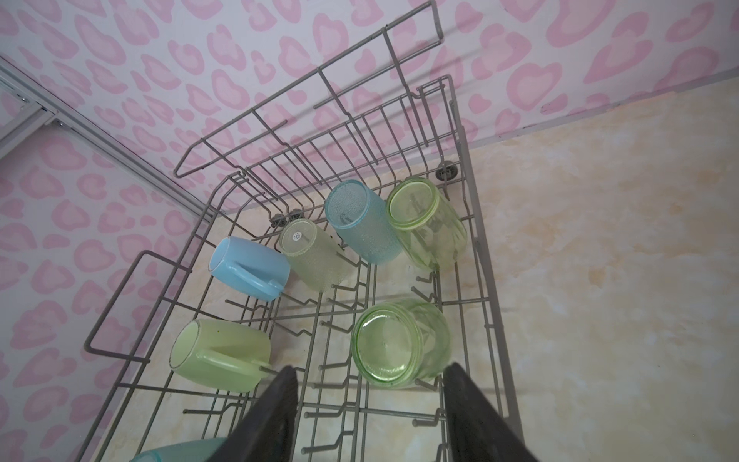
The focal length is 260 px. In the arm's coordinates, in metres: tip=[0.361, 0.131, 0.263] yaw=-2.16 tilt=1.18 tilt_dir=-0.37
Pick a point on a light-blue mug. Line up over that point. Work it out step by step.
Light-blue mug: pixel (252, 268)
Where the gripper would land: (475, 422)
Offset right in the picture ≈ -0.271 m
Offset up in the picture ≈ 0.189 m
Picture right, in the arm's axes = (cos(yaw), sin(yaw)) = (cos(-2.16), sin(-2.16)) = (-0.556, -0.831)
Picture up, in the arm's axes = (-sin(yaw), cos(yaw)) = (0.831, -0.556)
Move = offset right × picture right + offset up × picture up = -0.271 × (-0.556, -0.831) + 0.189 × (0.831, -0.556) = (0.308, 0.120) m
Target = tip + move = (0.361, 0.131) + (0.308, 0.120) = (0.669, 0.251) m
Length of the move = √(0.308² + 0.120²) = 0.331 m
Lined up already (within 0.02 m)? 0.331 ≥ 0.02, so no
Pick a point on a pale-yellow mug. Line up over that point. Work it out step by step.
Pale-yellow mug: pixel (219, 353)
Where the gripper would land: (475, 422)
Offset right in the picture ≈ -0.276 m
Offset up in the picture ≈ 0.071 m
Picture right, in the arm's axes = (cos(yaw), sin(yaw)) = (cos(-2.16), sin(-2.16)) = (-0.556, -0.831)
Picture up, in the arm's axes = (-sin(yaw), cos(yaw)) = (0.831, -0.556)
Move = offset right × picture right + offset up × picture up = -0.276 × (-0.556, -0.831) + 0.071 × (0.831, -0.556) = (0.212, 0.190) m
Target = tip + move = (0.361, 0.131) + (0.212, 0.190) = (0.573, 0.321) m
Length of the move = √(0.212² + 0.190²) = 0.285 m
Lined up already (within 0.02 m)? 0.285 ≥ 0.02, so no
